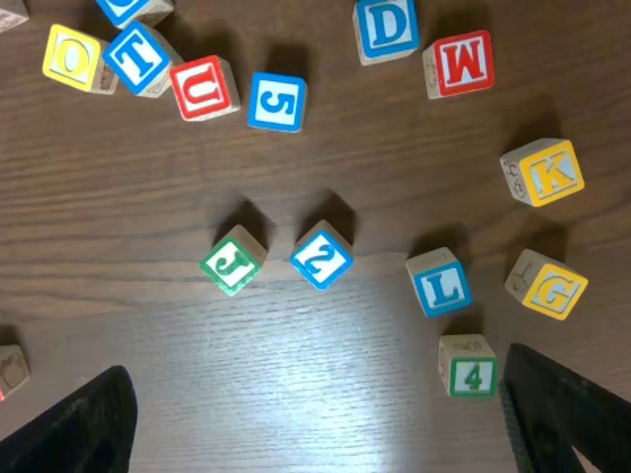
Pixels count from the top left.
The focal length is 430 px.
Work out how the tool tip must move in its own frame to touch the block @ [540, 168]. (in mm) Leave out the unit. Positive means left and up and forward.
[-134, 5, 165]
